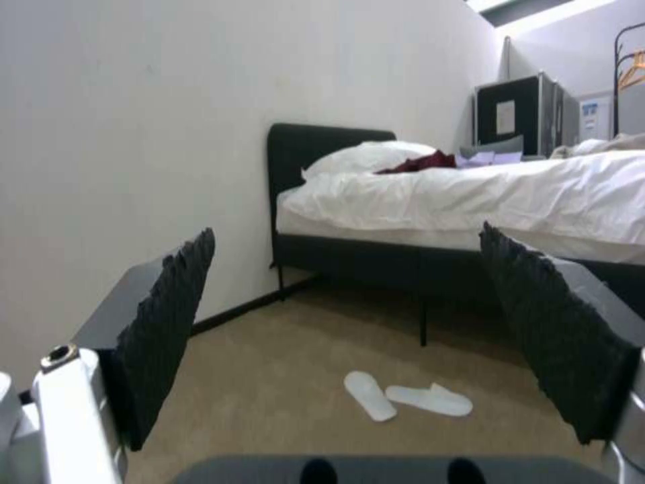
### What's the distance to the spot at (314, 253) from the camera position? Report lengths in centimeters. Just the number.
172.6

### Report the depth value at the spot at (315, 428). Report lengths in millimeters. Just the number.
967

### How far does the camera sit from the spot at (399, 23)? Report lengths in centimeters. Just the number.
281.0

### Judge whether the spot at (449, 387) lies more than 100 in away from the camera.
no

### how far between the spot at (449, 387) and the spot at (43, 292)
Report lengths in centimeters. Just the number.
146.6

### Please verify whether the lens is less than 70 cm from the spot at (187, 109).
no

